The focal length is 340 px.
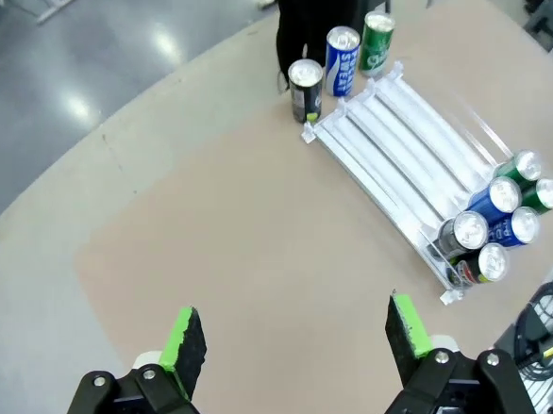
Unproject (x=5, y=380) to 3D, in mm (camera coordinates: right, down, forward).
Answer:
(-1524, 974, 1298)

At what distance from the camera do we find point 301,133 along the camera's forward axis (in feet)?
1.95

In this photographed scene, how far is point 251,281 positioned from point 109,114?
1611mm

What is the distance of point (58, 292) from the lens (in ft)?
4.69

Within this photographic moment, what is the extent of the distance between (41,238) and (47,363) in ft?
2.18

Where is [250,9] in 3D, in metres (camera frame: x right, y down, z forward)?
(-0.154, -1.223, 1.875)

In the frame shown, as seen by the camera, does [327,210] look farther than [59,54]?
No

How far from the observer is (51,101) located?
1799 mm

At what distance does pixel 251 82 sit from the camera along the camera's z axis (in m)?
1.70

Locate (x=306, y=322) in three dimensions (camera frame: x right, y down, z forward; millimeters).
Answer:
(46, 179, 506)

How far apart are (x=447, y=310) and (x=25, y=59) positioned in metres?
3.00

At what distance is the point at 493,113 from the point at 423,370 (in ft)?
2.25

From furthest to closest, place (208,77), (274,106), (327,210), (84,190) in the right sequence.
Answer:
(208,77) → (84,190) → (274,106) → (327,210)

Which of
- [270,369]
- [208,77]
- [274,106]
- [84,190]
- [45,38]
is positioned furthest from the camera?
[45,38]

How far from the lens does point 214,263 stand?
1.777ft

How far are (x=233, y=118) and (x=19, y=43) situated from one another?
222.0 centimetres

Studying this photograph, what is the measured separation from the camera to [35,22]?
2129 millimetres

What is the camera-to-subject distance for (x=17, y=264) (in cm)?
148.6

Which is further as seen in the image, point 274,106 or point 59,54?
point 59,54

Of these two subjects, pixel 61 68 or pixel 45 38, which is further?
pixel 45 38

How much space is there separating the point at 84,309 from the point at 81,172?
0.72m

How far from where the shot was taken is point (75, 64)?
1.87m

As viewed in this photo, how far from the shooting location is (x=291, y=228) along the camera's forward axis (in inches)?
21.65
